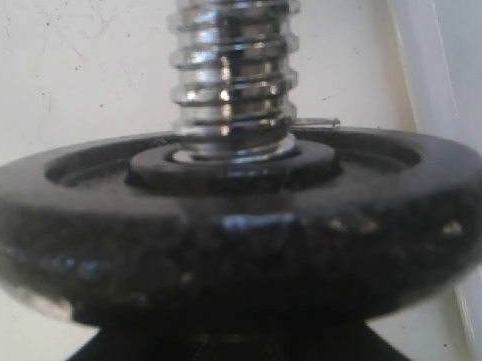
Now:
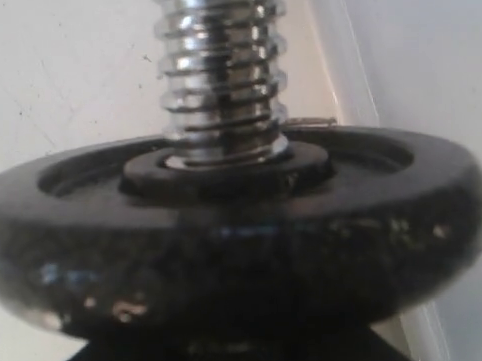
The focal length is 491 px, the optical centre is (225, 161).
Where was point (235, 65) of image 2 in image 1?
moved
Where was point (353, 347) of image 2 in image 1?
on the gripper
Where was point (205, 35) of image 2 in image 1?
moved
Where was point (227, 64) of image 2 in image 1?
moved
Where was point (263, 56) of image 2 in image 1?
moved
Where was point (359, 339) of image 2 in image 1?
on the gripper
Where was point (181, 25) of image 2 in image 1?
moved
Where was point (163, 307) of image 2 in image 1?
on the gripper
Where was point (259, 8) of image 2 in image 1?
moved
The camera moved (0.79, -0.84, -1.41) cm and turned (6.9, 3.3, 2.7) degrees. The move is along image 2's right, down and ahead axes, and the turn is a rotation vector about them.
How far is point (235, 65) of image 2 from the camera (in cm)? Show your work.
In image 1: it moved, so can't triangulate
Depth by eye ≈ 8.6 cm
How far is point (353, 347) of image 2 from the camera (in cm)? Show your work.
In image 1: it moves with the camera, so can't triangulate
Depth by eye ≈ 7.8 cm
